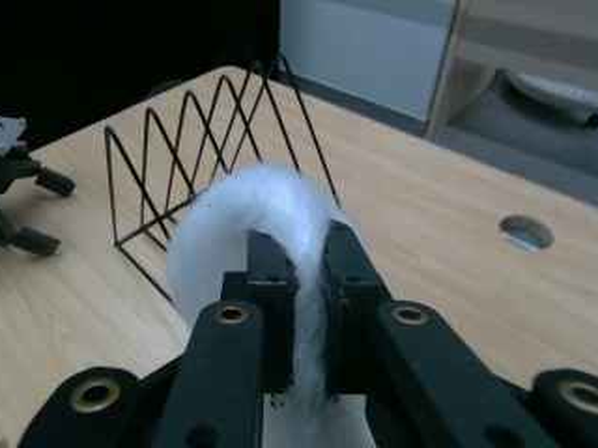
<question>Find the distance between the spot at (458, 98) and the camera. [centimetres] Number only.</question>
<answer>163.9</answer>
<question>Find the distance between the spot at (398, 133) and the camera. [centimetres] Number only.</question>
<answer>56.4</answer>
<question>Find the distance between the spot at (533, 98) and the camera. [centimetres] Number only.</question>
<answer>169.3</answer>
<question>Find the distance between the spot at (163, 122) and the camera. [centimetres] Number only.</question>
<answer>58.9</answer>
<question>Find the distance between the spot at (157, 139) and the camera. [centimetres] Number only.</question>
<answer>55.6</answer>
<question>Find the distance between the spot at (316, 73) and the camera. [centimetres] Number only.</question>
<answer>177.7</answer>
